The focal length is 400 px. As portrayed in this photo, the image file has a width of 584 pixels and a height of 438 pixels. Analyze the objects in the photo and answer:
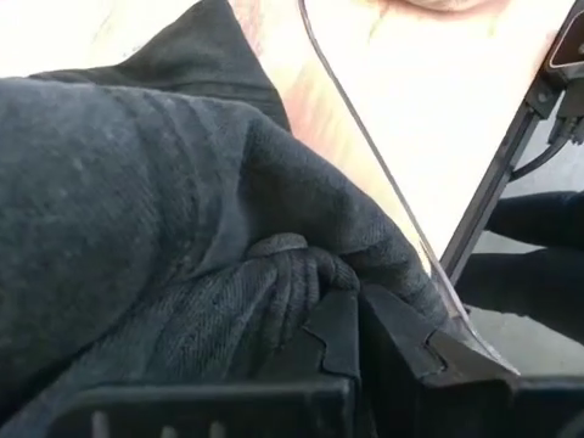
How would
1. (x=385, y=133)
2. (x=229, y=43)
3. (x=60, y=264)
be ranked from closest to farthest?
(x=60, y=264) → (x=229, y=43) → (x=385, y=133)

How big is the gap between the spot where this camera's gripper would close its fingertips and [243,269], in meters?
0.031

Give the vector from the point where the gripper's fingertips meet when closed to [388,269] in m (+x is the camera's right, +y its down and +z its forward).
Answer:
(0.013, -0.005, 0.009)

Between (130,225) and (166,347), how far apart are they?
0.031 meters

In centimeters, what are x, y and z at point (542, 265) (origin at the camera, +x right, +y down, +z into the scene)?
(47.3, 8.9, 71.2)

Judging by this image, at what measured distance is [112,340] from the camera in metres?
0.100

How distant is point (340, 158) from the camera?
0.230 metres

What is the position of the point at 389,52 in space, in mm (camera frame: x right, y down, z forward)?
(58, -97, 228)

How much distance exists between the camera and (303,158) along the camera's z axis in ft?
0.380

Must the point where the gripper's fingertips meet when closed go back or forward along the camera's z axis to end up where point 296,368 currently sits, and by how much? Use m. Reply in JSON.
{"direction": "back", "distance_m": 0.047}

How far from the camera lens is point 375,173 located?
236mm

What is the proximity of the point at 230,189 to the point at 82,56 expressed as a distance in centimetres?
13.3

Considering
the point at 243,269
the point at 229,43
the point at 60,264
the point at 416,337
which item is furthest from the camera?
the point at 229,43

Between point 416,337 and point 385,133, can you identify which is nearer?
point 416,337

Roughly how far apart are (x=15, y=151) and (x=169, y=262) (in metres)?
0.042

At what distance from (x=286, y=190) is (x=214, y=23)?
0.271 ft

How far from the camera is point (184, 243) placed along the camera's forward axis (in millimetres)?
107

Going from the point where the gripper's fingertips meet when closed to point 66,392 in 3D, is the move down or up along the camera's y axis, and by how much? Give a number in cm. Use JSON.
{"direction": "down", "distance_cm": 2.0}

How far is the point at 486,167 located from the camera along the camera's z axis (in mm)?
255

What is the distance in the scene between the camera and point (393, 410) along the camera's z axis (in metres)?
0.071

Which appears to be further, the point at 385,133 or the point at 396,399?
the point at 385,133

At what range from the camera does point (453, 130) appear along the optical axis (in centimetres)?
24.5

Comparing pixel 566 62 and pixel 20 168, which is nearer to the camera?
pixel 20 168

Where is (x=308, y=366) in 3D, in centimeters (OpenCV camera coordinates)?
(0.3, 2.3, 6.2)

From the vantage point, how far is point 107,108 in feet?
0.336

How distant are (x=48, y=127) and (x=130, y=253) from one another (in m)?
0.034

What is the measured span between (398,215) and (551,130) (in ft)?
0.386
